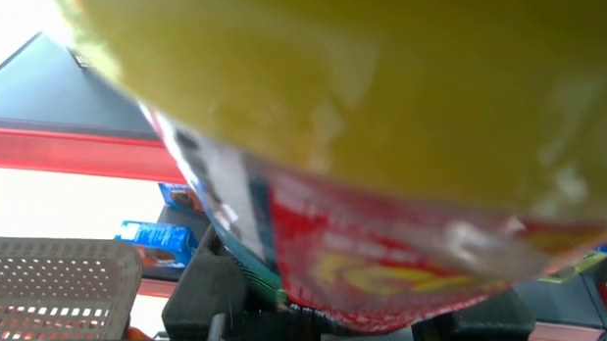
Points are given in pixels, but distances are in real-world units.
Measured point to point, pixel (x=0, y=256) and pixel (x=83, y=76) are 0.179 m apart.
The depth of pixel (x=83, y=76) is 0.321 m.
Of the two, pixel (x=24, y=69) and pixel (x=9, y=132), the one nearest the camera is pixel (x=9, y=132).
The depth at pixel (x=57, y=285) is 0.278 m.
